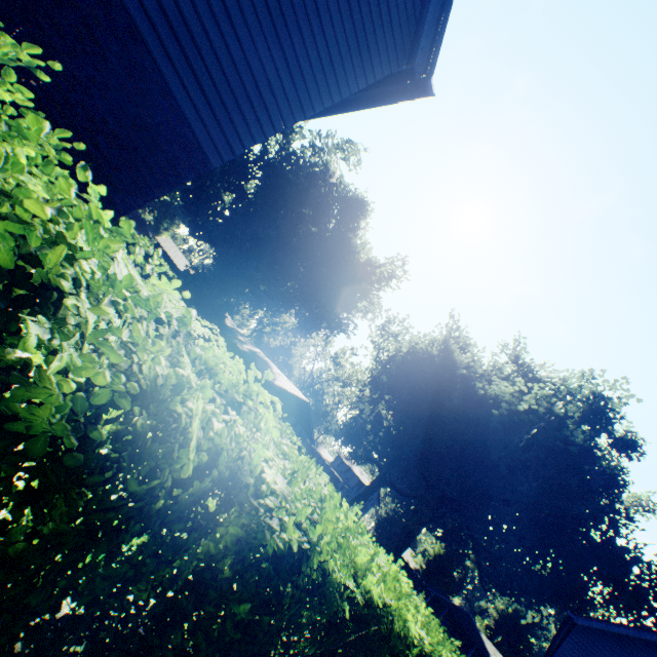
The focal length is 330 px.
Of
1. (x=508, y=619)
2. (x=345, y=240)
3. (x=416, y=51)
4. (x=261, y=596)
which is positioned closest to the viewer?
(x=261, y=596)

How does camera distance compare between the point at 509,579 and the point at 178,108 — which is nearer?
the point at 178,108

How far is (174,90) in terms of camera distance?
3627 mm

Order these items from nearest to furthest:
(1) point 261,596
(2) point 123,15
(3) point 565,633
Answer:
(1) point 261,596 < (2) point 123,15 < (3) point 565,633

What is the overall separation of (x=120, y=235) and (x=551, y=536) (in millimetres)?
29151

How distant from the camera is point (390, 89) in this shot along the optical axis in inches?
208

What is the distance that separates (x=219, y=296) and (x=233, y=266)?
4154mm

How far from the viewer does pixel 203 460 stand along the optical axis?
139 cm

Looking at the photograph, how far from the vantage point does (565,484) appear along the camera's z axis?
21797mm

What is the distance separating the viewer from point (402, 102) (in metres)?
5.23

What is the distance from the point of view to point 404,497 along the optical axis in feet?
198

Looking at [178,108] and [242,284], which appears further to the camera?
[242,284]

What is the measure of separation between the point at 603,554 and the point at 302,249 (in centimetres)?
3783

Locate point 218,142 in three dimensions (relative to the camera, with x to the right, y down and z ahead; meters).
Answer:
(-1.36, -2.30, 4.05)

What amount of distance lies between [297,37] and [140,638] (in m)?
5.80

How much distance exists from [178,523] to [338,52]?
5542mm

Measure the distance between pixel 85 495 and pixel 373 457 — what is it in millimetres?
68467

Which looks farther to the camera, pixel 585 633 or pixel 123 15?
pixel 585 633

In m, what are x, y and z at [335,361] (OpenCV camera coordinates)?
(1.18, 5.91, 58.19)

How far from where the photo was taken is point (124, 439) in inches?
91.1

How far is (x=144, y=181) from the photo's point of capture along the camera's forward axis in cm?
378

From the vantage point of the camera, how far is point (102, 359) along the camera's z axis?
3.74 ft

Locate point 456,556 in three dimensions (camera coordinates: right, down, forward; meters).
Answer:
(23.40, 41.83, 60.16)
